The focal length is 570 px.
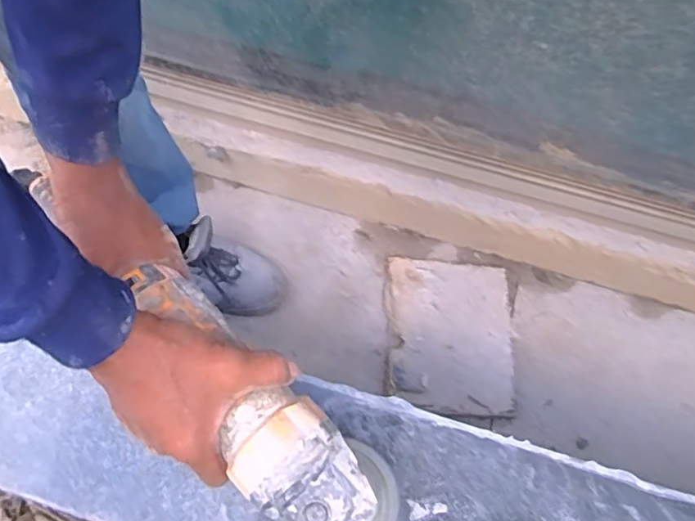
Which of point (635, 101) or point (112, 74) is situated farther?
point (635, 101)

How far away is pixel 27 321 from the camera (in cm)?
29.5

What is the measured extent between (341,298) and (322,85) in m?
0.333

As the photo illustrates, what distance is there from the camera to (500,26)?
648mm

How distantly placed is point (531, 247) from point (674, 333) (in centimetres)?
27.5

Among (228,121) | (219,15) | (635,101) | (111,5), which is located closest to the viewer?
(111,5)

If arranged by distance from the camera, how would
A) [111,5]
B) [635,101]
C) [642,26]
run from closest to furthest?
[111,5] → [642,26] → [635,101]

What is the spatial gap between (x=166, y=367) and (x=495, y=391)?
1.940 feet

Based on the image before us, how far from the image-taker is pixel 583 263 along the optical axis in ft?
3.006

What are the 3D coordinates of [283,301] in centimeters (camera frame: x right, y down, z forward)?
(-10.1, 6.5, 90.0)

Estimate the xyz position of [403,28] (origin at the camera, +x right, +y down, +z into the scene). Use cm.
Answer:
(6.7, -27.9, 68.3)

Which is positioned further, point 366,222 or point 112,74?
point 366,222

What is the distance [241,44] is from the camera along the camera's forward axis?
789mm

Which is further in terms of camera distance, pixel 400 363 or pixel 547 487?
pixel 400 363

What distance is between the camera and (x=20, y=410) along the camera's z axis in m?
0.455

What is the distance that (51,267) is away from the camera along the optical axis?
11.74 inches

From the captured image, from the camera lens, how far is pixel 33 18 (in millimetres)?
316

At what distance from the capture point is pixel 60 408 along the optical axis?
1.499 feet

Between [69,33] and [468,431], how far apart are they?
396 millimetres

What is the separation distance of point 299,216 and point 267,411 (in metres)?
0.642

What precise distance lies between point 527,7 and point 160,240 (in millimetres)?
465

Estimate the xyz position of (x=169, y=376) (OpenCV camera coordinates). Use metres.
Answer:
(-0.107, 0.070, 0.343)

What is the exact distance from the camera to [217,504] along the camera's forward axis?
428mm
